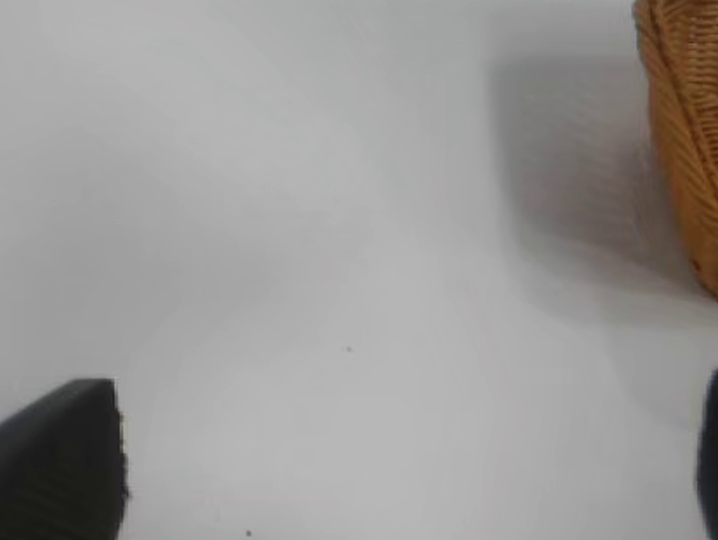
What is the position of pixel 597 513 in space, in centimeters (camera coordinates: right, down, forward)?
(10.2, 10.4, 38.0)

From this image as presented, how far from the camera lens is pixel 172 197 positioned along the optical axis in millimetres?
489

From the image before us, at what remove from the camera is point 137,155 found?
0.508 meters

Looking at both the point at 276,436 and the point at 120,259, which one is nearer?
the point at 276,436

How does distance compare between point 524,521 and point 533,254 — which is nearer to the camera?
point 524,521

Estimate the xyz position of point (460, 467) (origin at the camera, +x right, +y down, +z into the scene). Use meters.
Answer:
(0.045, 0.087, 0.392)

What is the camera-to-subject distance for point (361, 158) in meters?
0.509

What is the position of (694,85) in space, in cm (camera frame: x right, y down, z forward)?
(19.5, -10.7, 50.9)

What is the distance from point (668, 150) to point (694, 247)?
5.0 centimetres

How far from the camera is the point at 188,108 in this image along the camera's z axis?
0.532 metres

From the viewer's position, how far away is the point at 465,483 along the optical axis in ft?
1.274

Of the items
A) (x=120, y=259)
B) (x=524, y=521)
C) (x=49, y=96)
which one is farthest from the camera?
(x=49, y=96)

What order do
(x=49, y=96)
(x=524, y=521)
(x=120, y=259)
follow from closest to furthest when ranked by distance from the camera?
(x=524, y=521) → (x=120, y=259) → (x=49, y=96)

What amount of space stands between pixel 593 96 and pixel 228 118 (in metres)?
0.223

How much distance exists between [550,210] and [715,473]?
14.86 inches

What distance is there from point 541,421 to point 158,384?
0.576ft

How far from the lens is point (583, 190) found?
0.495 metres

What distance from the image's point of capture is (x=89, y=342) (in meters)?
0.432

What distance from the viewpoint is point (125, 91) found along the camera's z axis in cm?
54.0

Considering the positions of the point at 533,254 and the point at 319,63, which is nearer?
the point at 533,254

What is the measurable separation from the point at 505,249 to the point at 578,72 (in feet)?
0.517

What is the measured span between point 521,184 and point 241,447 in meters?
0.213

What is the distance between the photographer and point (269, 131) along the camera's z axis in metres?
0.522
